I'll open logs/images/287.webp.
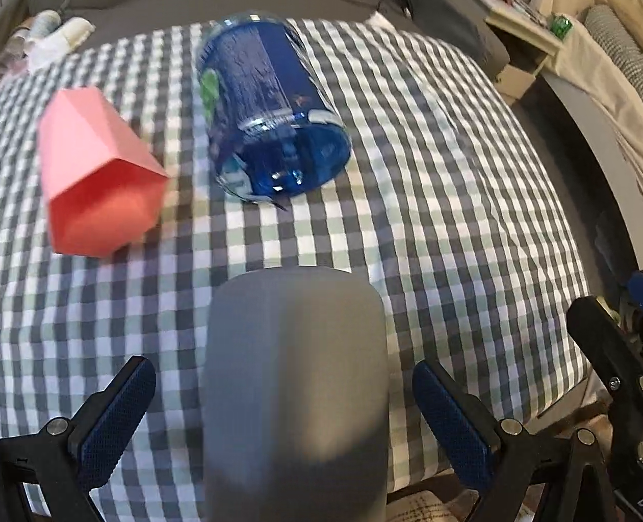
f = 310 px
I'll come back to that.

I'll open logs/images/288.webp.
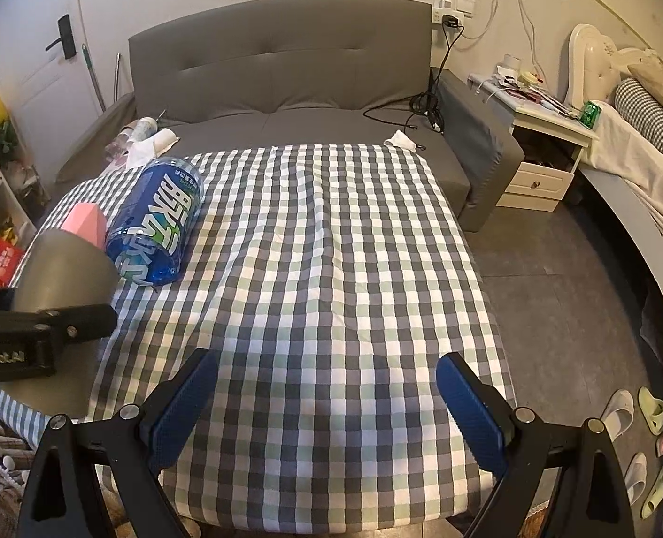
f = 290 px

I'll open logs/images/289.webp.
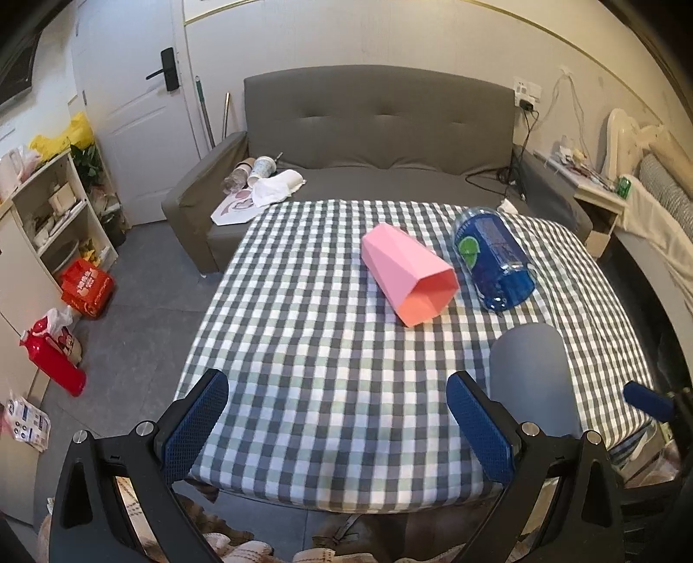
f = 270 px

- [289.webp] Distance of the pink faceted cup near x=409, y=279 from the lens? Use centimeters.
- 20.8 centimetres
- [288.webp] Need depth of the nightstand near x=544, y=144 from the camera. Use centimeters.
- 99.7 centimetres
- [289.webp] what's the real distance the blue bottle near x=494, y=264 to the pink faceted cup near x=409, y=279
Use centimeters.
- 9.0 centimetres
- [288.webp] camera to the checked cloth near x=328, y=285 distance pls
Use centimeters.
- 21.4 centimetres
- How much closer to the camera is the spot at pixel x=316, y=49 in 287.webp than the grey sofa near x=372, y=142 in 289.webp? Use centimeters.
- 70.6 centimetres
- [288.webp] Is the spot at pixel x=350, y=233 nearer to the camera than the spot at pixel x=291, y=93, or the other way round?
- the spot at pixel x=350, y=233
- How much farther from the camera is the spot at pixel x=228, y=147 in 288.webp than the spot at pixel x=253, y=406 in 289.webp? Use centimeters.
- 56.6 centimetres
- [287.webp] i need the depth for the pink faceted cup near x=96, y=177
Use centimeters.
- 10.2 centimetres
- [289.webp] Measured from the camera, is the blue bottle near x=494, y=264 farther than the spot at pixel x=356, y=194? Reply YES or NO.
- NO
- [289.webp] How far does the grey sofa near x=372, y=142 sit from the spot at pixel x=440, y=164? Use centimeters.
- 29.7 centimetres
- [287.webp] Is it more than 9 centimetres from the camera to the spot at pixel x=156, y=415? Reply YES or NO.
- YES
